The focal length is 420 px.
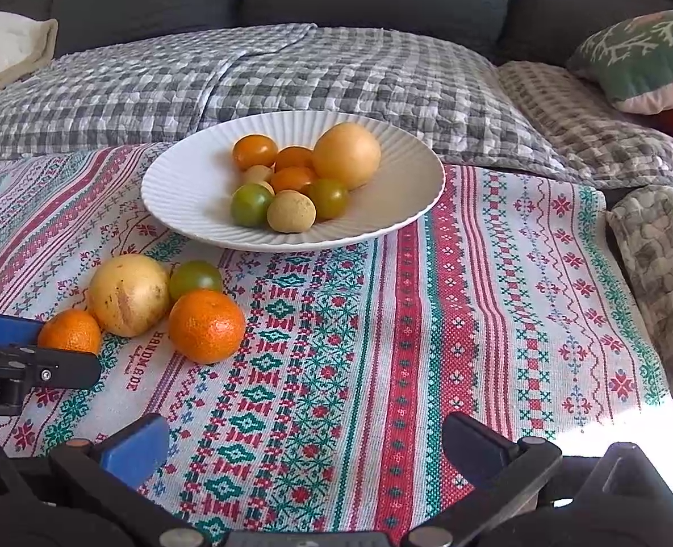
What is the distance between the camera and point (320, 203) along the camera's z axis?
27.6 centimetres

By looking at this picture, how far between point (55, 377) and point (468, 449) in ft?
0.543

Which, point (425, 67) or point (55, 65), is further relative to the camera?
point (55, 65)

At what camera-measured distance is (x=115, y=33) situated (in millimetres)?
805

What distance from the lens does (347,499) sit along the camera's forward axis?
0.147 meters

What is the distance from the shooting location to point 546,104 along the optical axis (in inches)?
19.25

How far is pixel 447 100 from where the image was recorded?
37.3 cm

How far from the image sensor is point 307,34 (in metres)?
0.690

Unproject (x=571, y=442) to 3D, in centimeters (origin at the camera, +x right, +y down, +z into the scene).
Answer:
(11.3, 7.6, 16.6)

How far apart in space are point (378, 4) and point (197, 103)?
0.517 metres

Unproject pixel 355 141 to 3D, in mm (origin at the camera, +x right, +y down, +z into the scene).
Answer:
(14, -91, 282)

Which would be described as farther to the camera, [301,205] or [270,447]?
[301,205]

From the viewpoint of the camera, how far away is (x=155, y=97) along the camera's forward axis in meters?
0.404

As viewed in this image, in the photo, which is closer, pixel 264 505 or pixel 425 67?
pixel 264 505

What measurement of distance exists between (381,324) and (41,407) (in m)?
0.188

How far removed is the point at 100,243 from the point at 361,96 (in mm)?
267

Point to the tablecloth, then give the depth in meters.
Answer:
[508,295], 0.242 meters

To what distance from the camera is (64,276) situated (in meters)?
0.241
